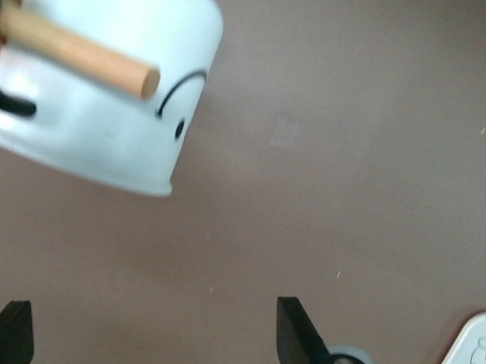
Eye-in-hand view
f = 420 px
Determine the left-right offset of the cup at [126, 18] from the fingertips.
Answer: About 10 mm to the left, I think.
